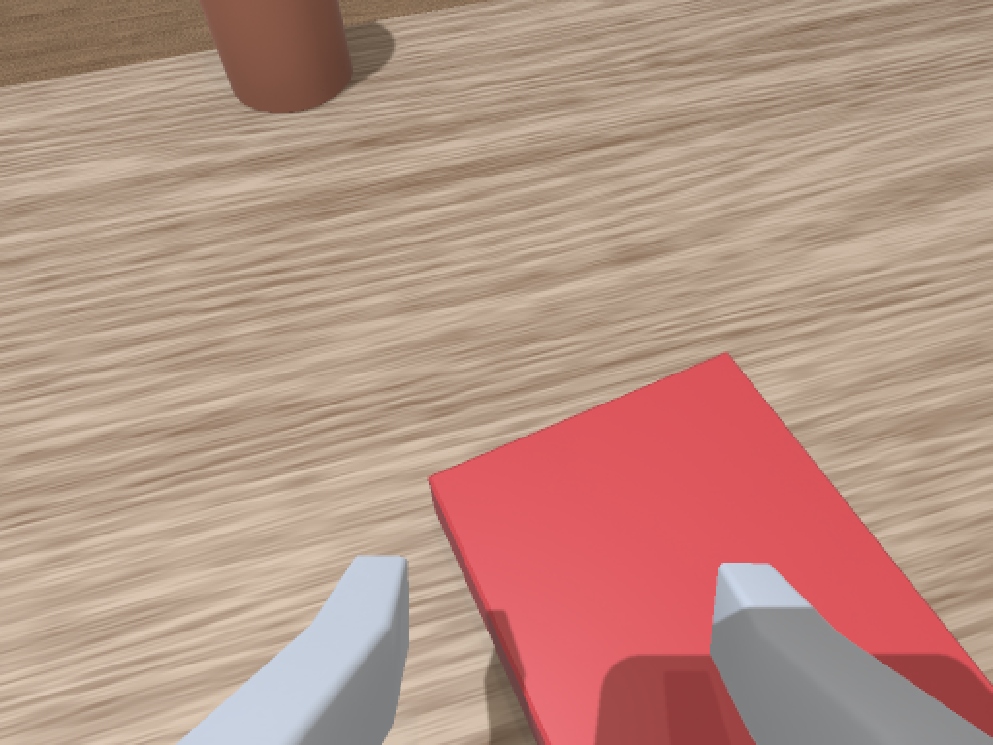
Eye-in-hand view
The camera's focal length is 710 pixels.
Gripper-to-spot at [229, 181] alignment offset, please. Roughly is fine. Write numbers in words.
Ten centimetres left; six centimetres up.
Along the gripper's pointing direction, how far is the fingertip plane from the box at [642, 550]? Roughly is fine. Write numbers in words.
Four centimetres.
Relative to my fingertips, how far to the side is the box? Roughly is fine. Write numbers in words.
Two centimetres right.
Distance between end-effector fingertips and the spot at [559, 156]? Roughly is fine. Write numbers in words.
Eighteen centimetres.
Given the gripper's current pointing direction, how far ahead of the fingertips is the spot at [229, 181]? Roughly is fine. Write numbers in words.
Sixteen centimetres.
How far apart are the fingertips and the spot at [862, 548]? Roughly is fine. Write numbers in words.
Eight centimetres.
